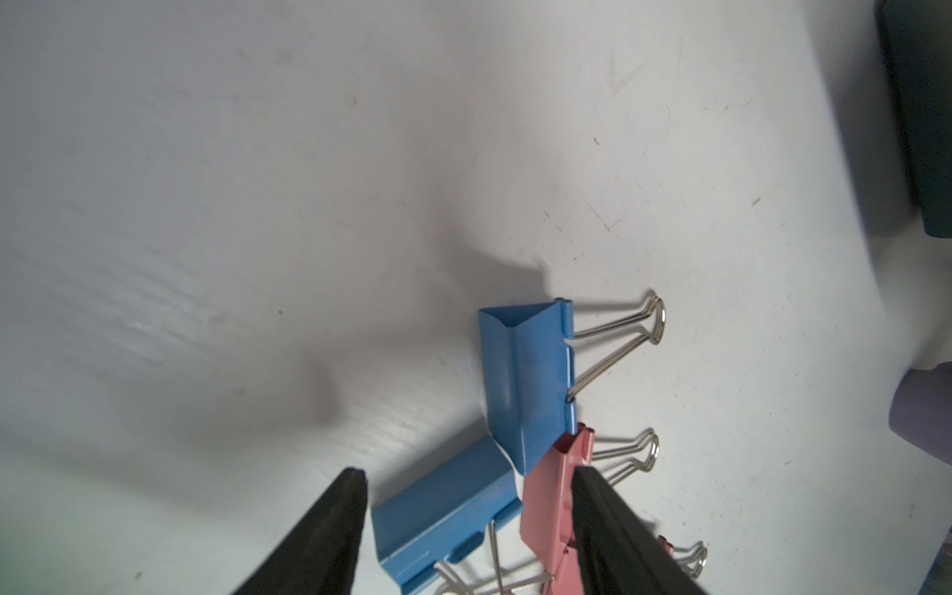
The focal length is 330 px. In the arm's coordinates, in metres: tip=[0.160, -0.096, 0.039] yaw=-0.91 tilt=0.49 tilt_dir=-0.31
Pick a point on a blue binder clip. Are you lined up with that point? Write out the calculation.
Blue binder clip: at (431, 523)
Spot straight below the gripper: (433, 415)
Error right in the image ≈ -0.007 m
Error up in the image ≈ -0.027 m
Image right, in the arm's axes = (cos(yaw), sin(yaw)) = (cos(-0.91), sin(-0.91)) = (0.614, -0.790)
Image up, in the arm's axes = (-sin(yaw), cos(yaw)) = (0.790, 0.614)
Move = error right × image right + error up × image up = -0.007 × (0.614, -0.790) + (-0.027) × (0.790, 0.614) = (-0.026, -0.011) m
New position = tip + move = (0.160, -0.096) + (-0.026, -0.011) = (0.134, -0.107) m
Length of the move = √((-0.026)² + (-0.011)²) = 0.028 m
Lined up (within 0.02 m)? 0.028 ≥ 0.02, so no
